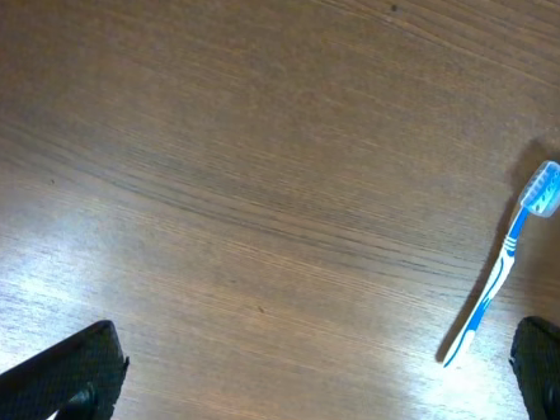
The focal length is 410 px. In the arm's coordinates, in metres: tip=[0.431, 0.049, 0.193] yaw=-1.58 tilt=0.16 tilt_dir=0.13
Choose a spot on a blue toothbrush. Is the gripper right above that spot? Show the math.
Blue toothbrush: pixel (551, 182)
Going straight down, the gripper lands at: (328, 158)
Offset right in the image ≈ 0.152 m
Offset up in the image ≈ -0.011 m
Image right, in the arm's axes = (cos(yaw), sin(yaw)) = (cos(-1.58), sin(-1.58)) = (-0.009, -1.000)
Image up, in the arm's axes = (-sin(yaw), cos(yaw)) = (1.000, -0.009)
Move = offset right × image right + offset up × image up = 0.152 × (-0.009, -1.000) + (-0.011) × (1.000, -0.009) = (-0.012, -0.152) m
New position = tip + move = (0.431, 0.049) + (-0.012, -0.152) = (0.419, -0.103) m
Length of the move = √((-0.012)² + (-0.152)²) = 0.152 m
Lined up (within 0.02 m)? 0.152 ≥ 0.02, so no
